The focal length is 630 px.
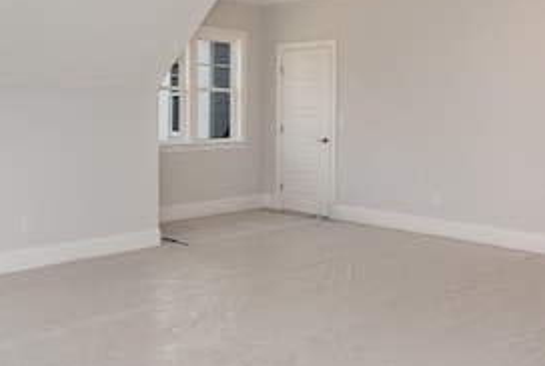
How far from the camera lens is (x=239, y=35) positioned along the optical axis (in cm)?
746

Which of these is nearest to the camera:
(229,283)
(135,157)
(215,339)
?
(215,339)

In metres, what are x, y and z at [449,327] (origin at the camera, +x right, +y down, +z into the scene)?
(0.98, 0.81, 3.99)

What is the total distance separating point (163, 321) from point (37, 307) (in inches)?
33.5

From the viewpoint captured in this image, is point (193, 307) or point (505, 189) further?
point (505, 189)

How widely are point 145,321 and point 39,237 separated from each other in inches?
64.7

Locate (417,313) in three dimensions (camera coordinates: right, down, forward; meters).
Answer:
(0.85, 0.78, 4.21)

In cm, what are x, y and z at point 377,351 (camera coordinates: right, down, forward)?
(51, 86, 355)

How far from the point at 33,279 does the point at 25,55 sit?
168 centimetres

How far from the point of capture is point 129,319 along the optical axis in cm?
380

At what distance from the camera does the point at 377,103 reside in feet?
22.6

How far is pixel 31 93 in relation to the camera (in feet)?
15.6

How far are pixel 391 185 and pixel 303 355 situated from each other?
3.73 metres

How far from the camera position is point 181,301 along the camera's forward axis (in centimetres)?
421

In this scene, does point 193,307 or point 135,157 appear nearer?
point 193,307

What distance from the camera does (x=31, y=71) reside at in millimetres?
4609

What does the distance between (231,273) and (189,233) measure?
1512mm

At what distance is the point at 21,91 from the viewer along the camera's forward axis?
4.69 m

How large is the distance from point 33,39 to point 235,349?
2.61 meters

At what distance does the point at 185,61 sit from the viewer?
708cm

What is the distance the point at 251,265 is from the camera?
17.1 ft

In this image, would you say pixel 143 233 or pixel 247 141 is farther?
pixel 247 141

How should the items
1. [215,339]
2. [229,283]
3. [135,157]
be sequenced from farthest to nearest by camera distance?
1. [135,157]
2. [229,283]
3. [215,339]
